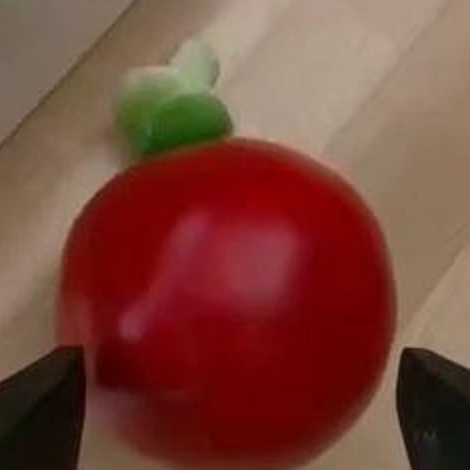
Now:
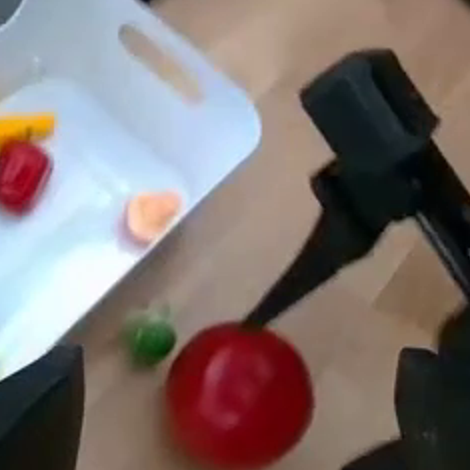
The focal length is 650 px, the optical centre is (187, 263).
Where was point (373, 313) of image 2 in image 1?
out of view
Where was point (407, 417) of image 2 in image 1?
on the gripper
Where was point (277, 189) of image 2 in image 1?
out of view
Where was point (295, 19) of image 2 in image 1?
out of view
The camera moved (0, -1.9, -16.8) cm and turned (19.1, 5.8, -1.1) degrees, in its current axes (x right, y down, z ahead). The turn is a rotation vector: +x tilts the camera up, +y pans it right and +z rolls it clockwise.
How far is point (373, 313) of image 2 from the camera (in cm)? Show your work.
Same point in image 1: out of view, so can't triangulate
Depth by eye ≈ 38.9 cm
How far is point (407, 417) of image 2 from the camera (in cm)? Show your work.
Same point in image 1: it moves with the camera, so can't triangulate
Depth by eye ≈ 10.2 cm
